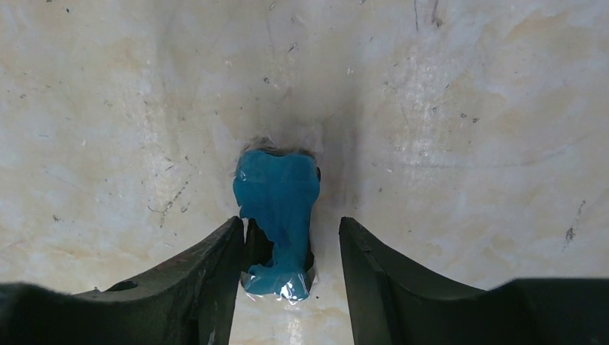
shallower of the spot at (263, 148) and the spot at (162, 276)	the spot at (162, 276)
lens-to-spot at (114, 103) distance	5.9 in
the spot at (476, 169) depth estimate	5.8 in
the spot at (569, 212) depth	6.0 in
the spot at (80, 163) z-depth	6.4 in
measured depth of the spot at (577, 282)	1.4 in
